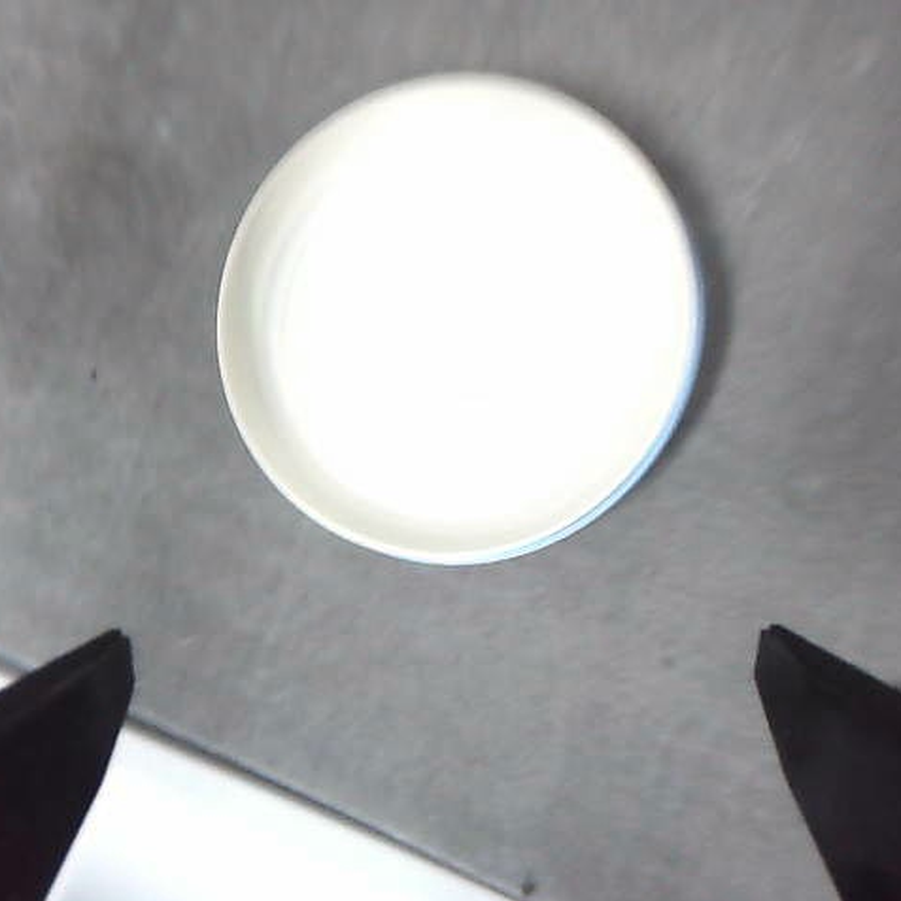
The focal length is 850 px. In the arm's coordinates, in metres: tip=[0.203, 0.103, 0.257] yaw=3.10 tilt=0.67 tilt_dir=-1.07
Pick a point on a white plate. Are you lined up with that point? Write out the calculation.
White plate: at (459, 293)
Going straight down, the gripper lands at: (664, 633)
Error right in the picture ~ -0.081 m
Error up in the picture ~ 0.148 m
Picture right, in the arm's axes = (cos(yaw), sin(yaw)) = (cos(3.10), sin(3.10)) = (-0.999, 0.042)
Picture up, in the arm's axes = (-sin(yaw), cos(yaw)) = (-0.042, -0.999)
Move = error right * picture right + error up * picture up = -0.081 * (-0.999, 0.042) + 0.148 * (-0.042, -0.999) = (0.075, -0.151) m
Goal = tip + move = (0.203, 0.103) + (0.075, -0.151) = (0.278, -0.048) m
Distance to move = sqrt(0.075**2 + (-0.151)**2) = 0.169 m
Lined up (within 0.02 m)? 0.169 >= 0.02, so no
